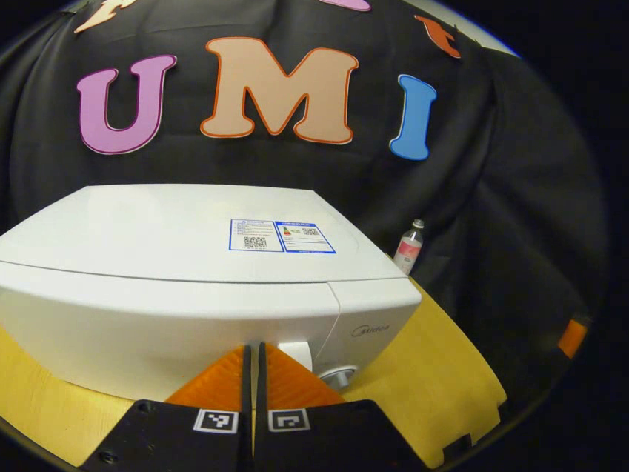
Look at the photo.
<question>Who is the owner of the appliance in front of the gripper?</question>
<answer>The photo does not show who owns the appliance, so it is not possible to tell.</answer>
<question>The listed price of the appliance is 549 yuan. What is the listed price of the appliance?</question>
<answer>The listed price of the appliance is 549 yuan.</answer>
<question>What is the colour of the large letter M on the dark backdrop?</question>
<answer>The large letter M is peach-coloured with an orange outline.</answer>
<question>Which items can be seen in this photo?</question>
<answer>The photo shows a microwave oven, a bottle, cut-out letters on a dark backdrop, a table surface and the jaws of a gripper.</answer>
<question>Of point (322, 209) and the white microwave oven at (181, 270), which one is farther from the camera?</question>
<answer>Point (322, 209)</answer>
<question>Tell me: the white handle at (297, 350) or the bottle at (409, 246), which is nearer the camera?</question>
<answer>The white handle</answer>
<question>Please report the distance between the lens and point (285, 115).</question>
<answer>461 millimeters</answer>
